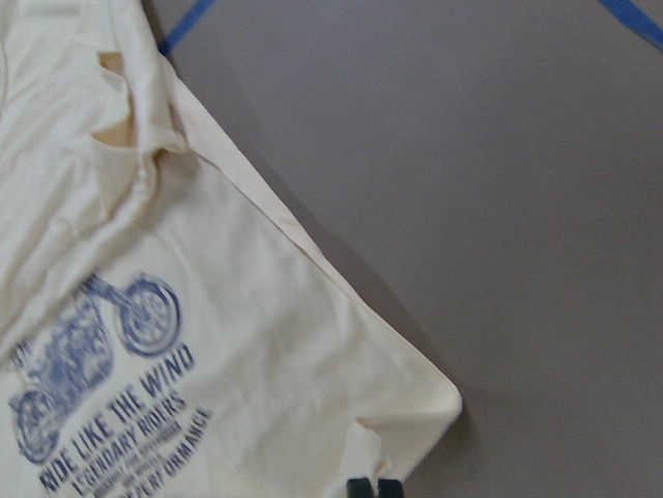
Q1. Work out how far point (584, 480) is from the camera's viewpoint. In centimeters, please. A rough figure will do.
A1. 23 centimeters

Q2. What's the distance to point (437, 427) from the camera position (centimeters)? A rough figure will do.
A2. 25 centimeters

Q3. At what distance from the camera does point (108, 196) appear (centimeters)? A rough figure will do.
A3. 32 centimeters

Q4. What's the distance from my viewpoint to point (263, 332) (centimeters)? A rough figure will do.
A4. 28 centimeters

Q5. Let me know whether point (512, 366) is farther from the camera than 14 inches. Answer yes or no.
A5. no

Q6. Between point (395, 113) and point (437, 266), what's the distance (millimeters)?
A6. 89 millimeters

